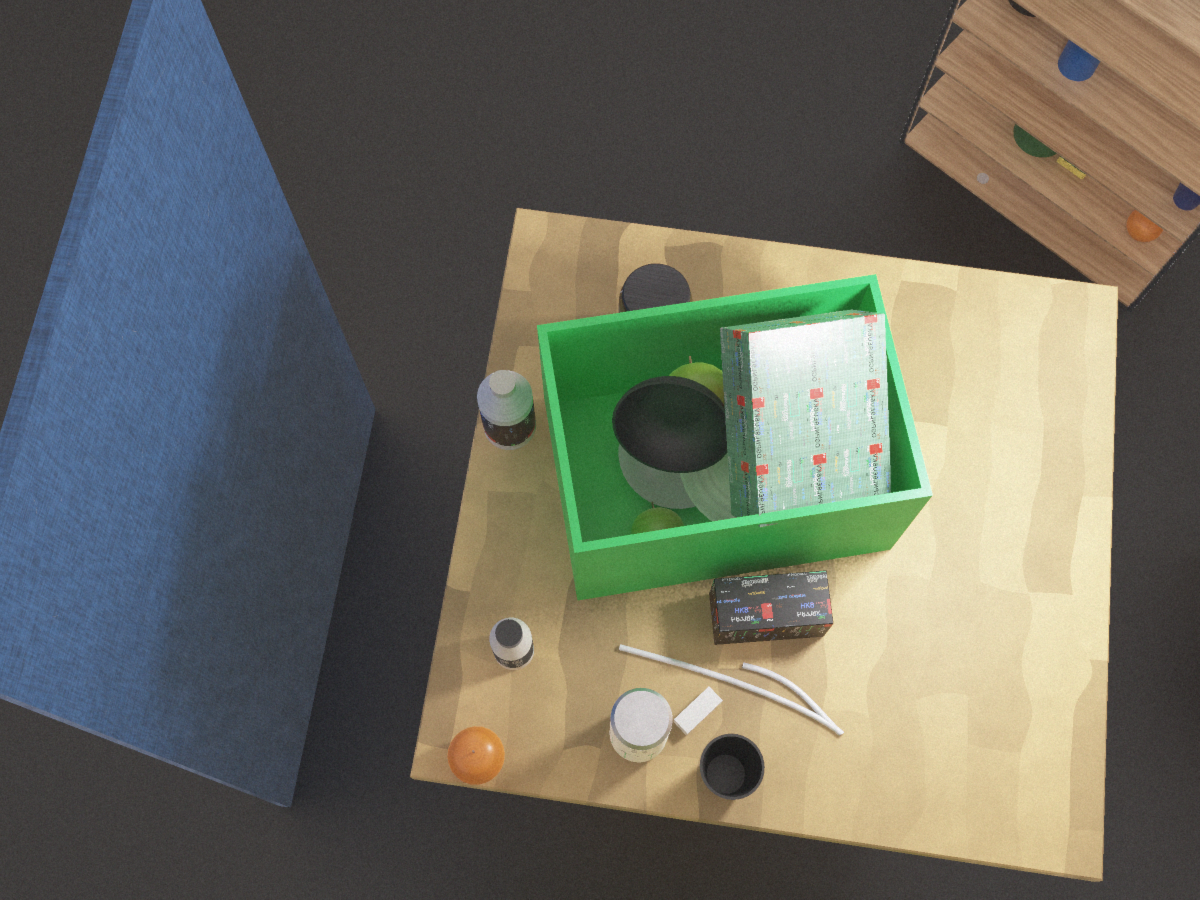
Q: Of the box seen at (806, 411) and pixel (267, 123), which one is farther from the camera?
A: pixel (267, 123)
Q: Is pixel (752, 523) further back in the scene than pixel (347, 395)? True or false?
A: false
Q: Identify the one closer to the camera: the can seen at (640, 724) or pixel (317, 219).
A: the can seen at (640, 724)
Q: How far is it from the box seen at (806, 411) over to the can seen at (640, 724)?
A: 0.37 m
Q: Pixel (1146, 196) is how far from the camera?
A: 2.51 m
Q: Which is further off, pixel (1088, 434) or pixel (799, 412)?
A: pixel (1088, 434)
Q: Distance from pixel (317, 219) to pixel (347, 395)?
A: 0.55 m
